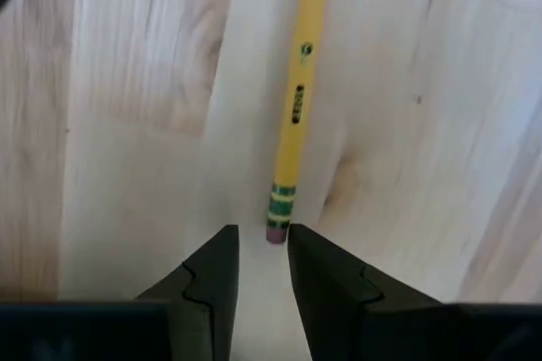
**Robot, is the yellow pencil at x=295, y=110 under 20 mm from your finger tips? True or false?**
false

